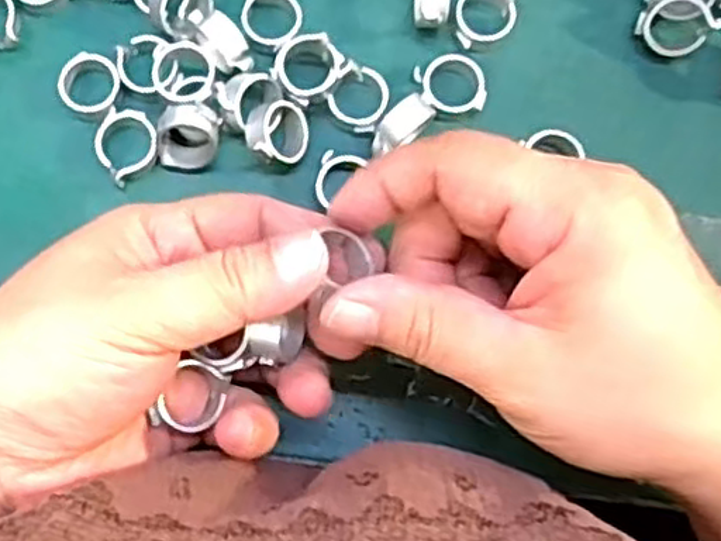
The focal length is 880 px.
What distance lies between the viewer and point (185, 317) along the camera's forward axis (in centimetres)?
21.2

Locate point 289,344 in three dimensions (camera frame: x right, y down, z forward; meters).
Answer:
(-0.022, 0.021, 0.254)

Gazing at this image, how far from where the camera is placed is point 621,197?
0.206m

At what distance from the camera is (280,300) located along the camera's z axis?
220mm

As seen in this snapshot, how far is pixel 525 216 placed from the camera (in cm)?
21.3

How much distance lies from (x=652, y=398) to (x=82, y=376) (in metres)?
0.132

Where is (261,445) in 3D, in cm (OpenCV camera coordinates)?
(-2.8, 4.8, 23.8)

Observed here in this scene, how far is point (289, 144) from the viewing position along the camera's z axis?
0.972 ft

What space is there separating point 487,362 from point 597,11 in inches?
6.41

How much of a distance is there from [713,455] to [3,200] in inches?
8.85

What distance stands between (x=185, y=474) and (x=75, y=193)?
10.9 centimetres

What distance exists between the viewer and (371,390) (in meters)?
0.291

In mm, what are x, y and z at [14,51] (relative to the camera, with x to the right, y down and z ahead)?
(-121, -76, 295)

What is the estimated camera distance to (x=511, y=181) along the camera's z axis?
0.696 feet

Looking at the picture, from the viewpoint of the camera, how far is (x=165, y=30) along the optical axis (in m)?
0.291

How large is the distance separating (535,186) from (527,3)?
132 millimetres

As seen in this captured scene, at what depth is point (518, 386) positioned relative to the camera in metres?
0.215
